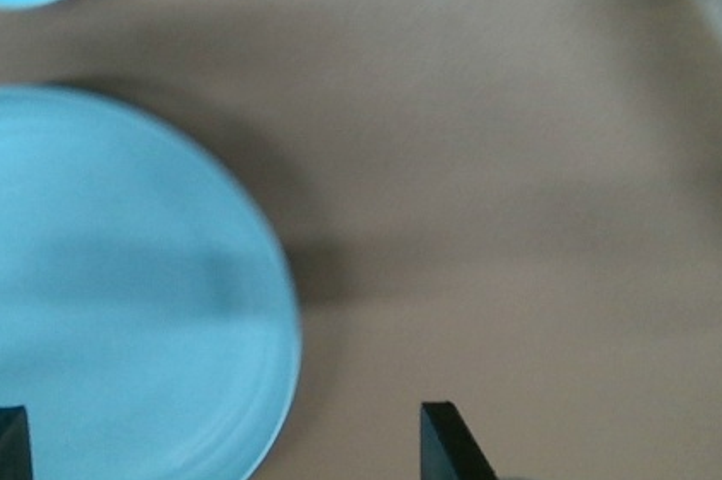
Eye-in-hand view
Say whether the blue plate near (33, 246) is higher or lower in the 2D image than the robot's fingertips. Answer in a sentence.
The blue plate near (33, 246) is higher in the 2D image.
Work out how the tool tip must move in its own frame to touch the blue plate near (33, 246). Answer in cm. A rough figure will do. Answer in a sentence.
It needs 9 centimeters to the left, 2 centimeters up and 11 centimeters forward.
